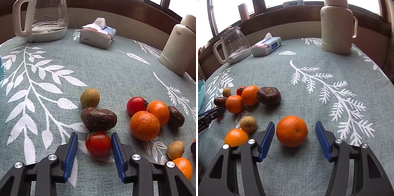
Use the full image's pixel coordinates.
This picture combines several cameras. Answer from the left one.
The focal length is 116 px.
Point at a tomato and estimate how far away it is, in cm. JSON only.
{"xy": [98, 146], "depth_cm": 10.9}
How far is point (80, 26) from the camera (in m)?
0.455
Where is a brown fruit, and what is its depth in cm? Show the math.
Position in the image: (99, 119)
Endpoints: (80, 117), (116, 122)
Size in the image = sqrt((116 - 80)^2 + (122 - 117)^2) = 36 px
Physical size ≈ 3.9 cm
Distance = focal length * physical size / size in the image = 116 * 3.9 / 36 = 12.6 cm
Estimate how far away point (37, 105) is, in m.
0.144
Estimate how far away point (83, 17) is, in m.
0.428
